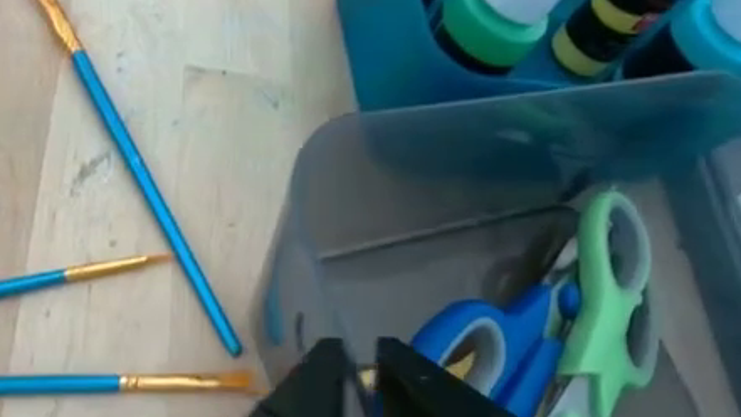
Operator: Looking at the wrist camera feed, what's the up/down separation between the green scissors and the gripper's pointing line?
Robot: 4.1 cm down
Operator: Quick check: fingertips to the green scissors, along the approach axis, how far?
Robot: Approximately 6.6 cm
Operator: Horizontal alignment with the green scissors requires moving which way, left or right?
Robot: Right
